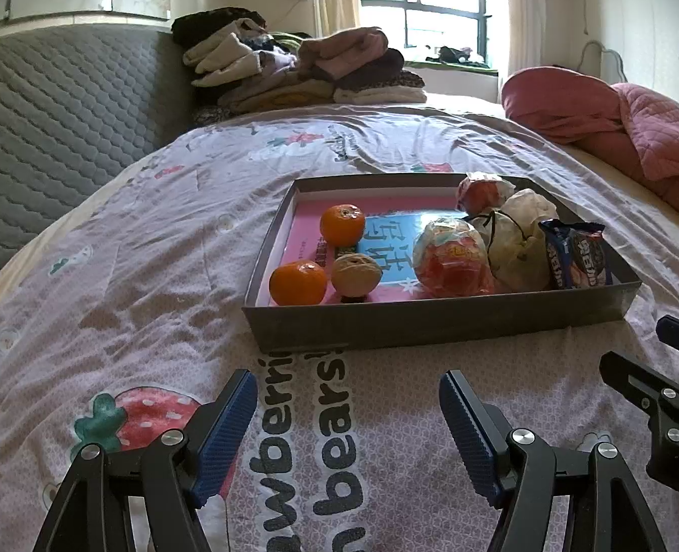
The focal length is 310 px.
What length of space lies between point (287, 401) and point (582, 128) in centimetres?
95.2

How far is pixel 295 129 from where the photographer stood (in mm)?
672

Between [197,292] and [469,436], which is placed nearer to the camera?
[469,436]

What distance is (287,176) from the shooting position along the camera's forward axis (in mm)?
428

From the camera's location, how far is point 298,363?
184 mm

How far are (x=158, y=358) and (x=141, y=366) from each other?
0.016m

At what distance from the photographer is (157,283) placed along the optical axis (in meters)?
0.251

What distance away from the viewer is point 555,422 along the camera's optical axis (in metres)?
0.126

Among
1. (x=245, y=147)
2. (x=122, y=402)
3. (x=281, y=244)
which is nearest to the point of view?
(x=122, y=402)

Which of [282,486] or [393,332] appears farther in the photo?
[393,332]

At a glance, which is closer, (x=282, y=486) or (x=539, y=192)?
(x=282, y=486)

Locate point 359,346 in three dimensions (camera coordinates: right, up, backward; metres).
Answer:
(0.012, -0.043, -0.188)

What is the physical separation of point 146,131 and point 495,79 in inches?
116.48

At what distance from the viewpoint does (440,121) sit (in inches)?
27.35

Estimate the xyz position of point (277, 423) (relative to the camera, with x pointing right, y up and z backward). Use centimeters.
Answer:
(-3.3, -7.7, -14.8)

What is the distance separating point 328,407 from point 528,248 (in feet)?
0.583

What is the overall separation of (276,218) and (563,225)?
0.242 m

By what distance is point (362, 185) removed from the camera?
360 millimetres

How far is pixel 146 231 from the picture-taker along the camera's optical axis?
342 millimetres

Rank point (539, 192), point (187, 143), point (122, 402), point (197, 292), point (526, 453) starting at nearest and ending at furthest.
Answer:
point (526, 453)
point (122, 402)
point (197, 292)
point (539, 192)
point (187, 143)

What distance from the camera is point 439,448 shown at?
128 mm

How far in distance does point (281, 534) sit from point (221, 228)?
0.297m

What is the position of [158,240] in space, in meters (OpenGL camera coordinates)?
(-0.211, 0.044, -0.319)
